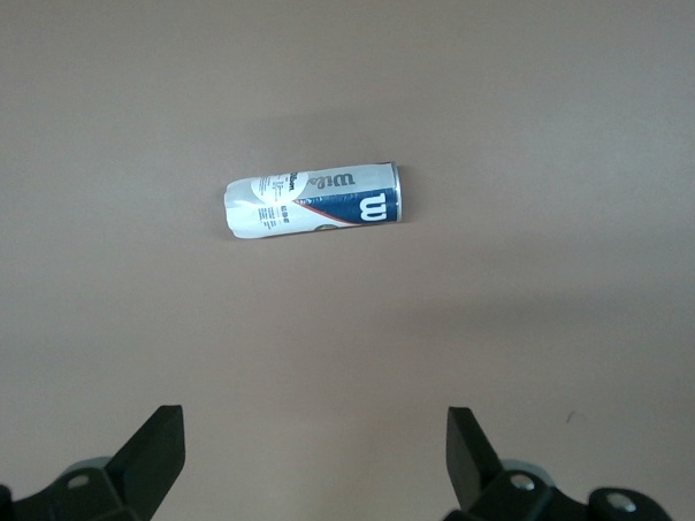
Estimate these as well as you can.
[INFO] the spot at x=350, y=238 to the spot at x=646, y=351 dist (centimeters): 44
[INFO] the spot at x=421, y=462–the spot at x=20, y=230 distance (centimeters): 65
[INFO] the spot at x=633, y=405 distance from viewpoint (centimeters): 63
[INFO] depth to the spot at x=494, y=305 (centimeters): 61
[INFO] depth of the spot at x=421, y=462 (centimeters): 64
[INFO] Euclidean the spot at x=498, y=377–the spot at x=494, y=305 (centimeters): 10
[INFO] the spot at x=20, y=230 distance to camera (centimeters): 60
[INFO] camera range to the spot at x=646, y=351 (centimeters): 62
